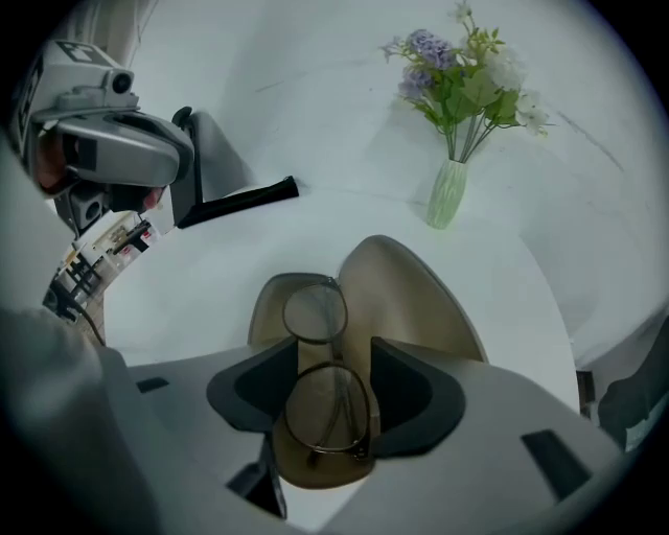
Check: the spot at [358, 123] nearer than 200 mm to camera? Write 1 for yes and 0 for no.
0

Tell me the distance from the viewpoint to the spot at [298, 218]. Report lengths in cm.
30.7

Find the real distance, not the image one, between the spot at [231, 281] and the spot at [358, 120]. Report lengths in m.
0.390

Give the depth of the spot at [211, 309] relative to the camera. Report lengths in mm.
172

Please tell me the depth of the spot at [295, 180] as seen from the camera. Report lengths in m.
0.423

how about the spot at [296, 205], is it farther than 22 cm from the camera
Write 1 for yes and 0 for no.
1

